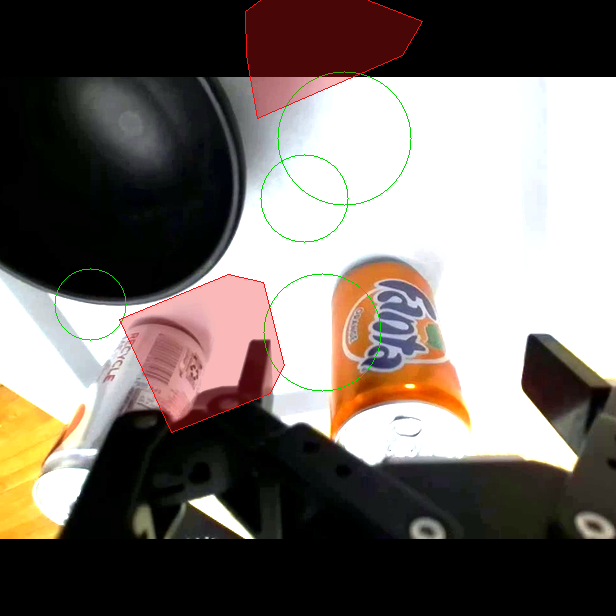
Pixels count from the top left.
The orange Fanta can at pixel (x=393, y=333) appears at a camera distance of 20.0 cm.
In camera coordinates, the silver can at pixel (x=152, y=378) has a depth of 24.6 cm.
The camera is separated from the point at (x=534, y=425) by 32.9 cm.
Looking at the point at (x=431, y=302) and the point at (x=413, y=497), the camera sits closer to the point at (x=413, y=497).
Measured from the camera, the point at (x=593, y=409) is 12.1 cm away.
